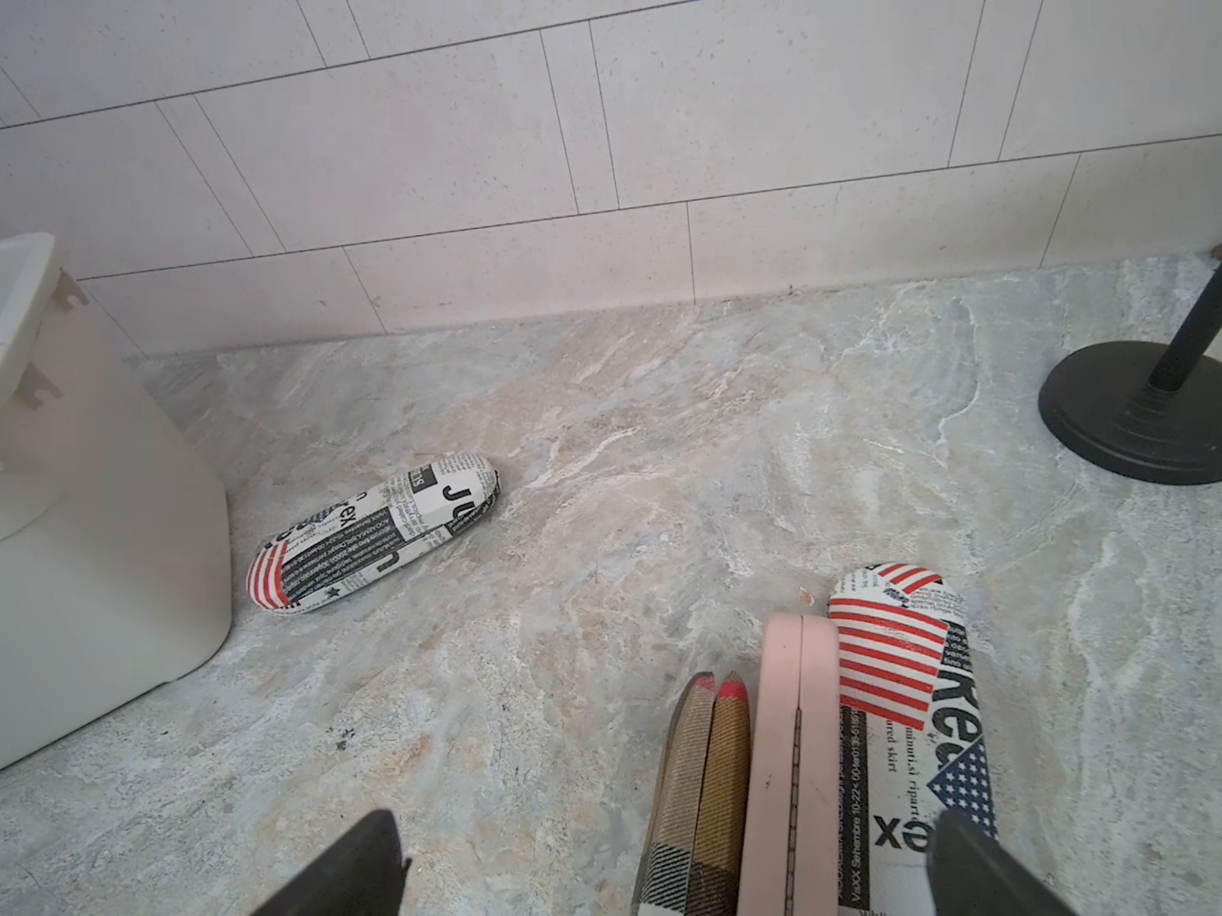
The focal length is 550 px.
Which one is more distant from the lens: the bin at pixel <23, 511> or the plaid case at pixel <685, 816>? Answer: The bin.
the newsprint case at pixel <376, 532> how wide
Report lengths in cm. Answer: Approximately 5.4 cm.
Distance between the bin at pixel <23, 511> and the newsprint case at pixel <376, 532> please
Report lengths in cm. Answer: Approximately 14.5 cm.
